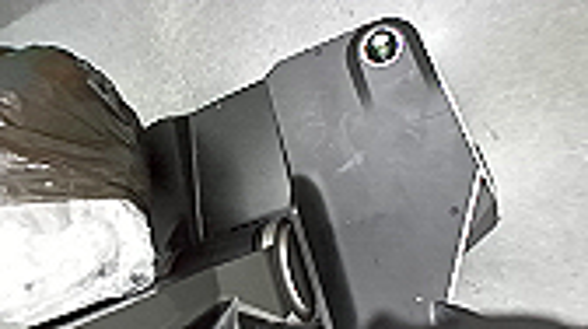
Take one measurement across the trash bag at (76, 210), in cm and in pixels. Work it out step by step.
Physical span: about 27.1 cm
Edges: (76, 306), (77, 61)
Apparent span = sqrt((77 - 76)^2 + (306 - 61)^2) = 245 px
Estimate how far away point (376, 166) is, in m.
0.409
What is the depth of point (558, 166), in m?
0.586
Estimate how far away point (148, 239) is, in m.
0.328
